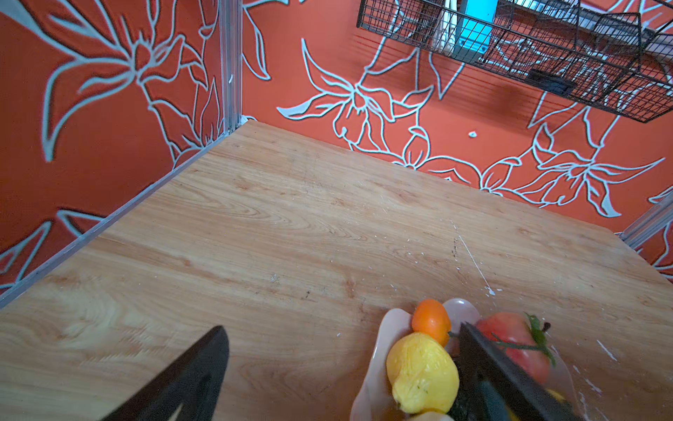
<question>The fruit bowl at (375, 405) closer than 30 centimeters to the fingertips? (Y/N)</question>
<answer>Y</answer>
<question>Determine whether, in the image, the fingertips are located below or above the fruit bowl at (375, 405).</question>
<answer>above</answer>
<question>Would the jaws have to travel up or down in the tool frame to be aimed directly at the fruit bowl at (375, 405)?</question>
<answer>down</answer>
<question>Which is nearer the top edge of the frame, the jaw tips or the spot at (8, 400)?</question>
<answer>the jaw tips</answer>
